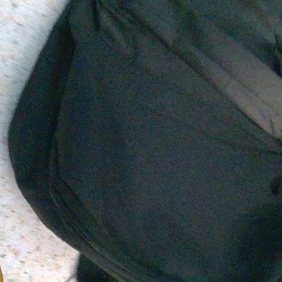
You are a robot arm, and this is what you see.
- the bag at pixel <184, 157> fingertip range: 18.3 centimeters
